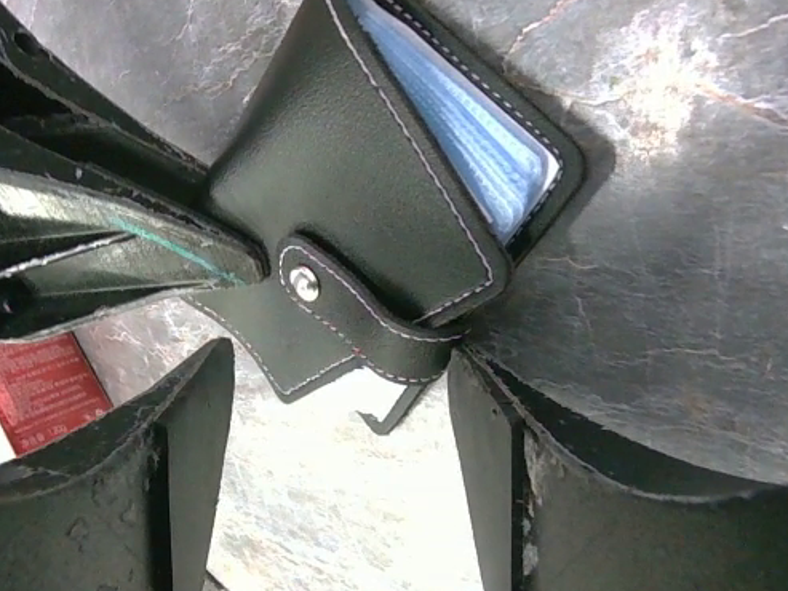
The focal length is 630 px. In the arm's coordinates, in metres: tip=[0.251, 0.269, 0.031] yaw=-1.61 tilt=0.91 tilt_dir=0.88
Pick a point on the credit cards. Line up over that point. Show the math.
Credit cards: pixel (456, 120)
Where the gripper would land: (350, 350)
Error right in the picture ~ 0.024 m
Error up in the picture ~ 0.056 m
Picture right, in the arm's axes = (cos(yaw), sin(yaw)) = (cos(-1.61), sin(-1.61)) = (-0.039, -0.999)
Picture up, in the arm's axes = (-sin(yaw), cos(yaw)) = (0.999, -0.039)
Move = error right * picture right + error up * picture up = 0.024 * (-0.039, -0.999) + 0.056 * (0.999, -0.039) = (0.055, -0.026) m
New position = tip + move = (0.251, 0.269) + (0.055, -0.026) = (0.306, 0.243) m
Length of the move = sqrt(0.055**2 + (-0.026)**2) = 0.061 m
Already lined up (within 0.02 m)? 0.061 >= 0.02, so no
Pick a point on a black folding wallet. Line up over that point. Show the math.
Black folding wallet: pixel (352, 184)
Where the gripper would land: (350, 350)
Error right in the picture ~ 0.002 m
Error up in the picture ~ 0.041 m
Picture right, in the arm's axes = (cos(yaw), sin(yaw)) = (cos(-1.61), sin(-1.61)) = (-0.039, -0.999)
Picture up, in the arm's axes = (-sin(yaw), cos(yaw)) = (0.999, -0.039)
Move = error right * picture right + error up * picture up = 0.002 * (-0.039, -0.999) + 0.041 * (0.999, -0.039) = (0.041, -0.004) m
New position = tip + move = (0.251, 0.269) + (0.041, -0.004) = (0.292, 0.265) m
Length of the move = sqrt(0.041**2 + (-0.004)**2) = 0.041 m
Already lined up (within 0.02 m)? 0.041 >= 0.02, so no
